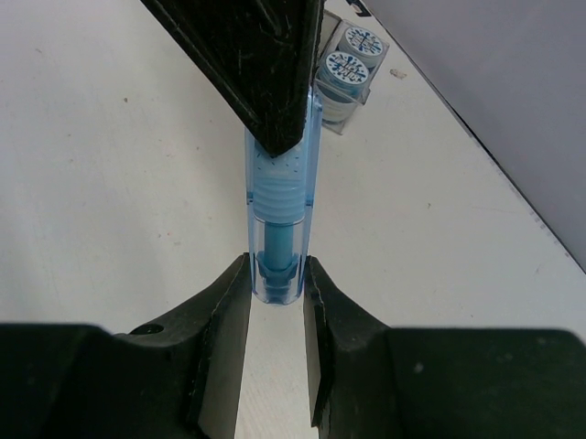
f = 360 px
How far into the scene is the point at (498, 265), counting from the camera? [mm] ~470 mm
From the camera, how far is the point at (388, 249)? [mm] ~432 mm
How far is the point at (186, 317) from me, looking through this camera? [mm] ~83 mm
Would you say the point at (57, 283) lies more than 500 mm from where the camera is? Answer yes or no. No
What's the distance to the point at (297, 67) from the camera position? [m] ~0.10 m
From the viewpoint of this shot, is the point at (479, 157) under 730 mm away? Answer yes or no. Yes
